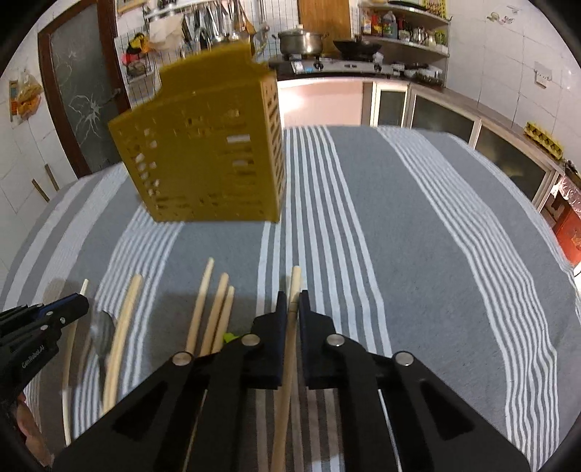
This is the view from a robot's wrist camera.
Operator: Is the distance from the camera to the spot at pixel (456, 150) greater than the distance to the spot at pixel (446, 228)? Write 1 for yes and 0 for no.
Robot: 1
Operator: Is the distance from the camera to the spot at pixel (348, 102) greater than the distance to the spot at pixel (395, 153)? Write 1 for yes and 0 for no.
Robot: 1
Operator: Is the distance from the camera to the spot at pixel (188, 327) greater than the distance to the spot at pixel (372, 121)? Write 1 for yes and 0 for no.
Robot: 0
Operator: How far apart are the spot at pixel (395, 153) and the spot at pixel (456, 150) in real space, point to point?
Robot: ~14.5 cm.
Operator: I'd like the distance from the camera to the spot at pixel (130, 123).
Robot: ~13.3 cm.
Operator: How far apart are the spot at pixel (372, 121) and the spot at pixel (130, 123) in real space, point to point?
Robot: ~136.8 cm.
